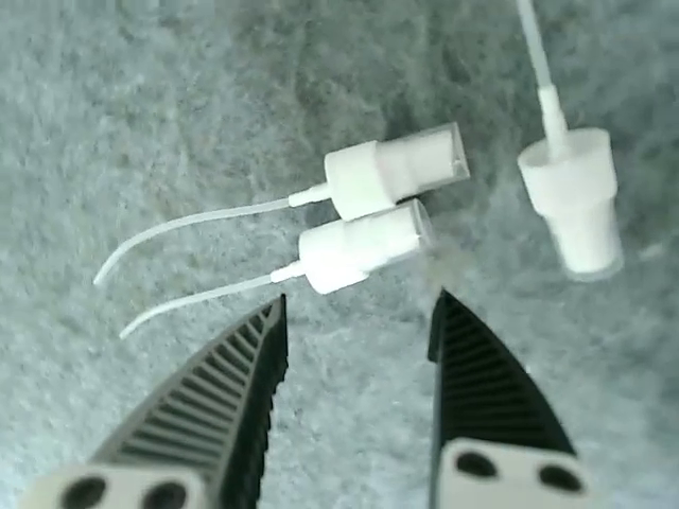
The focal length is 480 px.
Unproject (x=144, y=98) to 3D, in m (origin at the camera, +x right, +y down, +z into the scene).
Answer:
(-0.071, -0.059, 0.177)

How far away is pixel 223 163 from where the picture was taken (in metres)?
0.177

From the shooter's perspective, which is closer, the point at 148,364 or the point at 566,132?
the point at 566,132

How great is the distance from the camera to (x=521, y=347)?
0.554 ft

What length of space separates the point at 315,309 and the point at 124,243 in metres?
0.084

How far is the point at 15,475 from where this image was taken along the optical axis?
0.258 metres

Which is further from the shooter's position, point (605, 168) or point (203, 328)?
point (203, 328)

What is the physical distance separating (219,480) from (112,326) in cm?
15.7

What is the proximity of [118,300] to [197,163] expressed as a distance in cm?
7.3

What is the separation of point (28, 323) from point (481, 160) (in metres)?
0.211

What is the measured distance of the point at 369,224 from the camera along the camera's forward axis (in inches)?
6.15

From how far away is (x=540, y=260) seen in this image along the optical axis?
6.22 inches

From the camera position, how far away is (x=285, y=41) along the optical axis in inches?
6.26

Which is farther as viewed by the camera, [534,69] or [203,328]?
[203,328]

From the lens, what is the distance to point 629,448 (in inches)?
6.62

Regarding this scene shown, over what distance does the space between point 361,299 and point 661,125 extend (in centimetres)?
10.9

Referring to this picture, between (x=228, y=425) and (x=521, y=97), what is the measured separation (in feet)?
0.411

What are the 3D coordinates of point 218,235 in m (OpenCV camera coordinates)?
(-0.047, -0.008, 0.185)

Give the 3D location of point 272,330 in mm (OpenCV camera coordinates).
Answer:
(-17, 18, 119)

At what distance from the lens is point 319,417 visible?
197 mm

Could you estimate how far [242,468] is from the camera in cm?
8.7
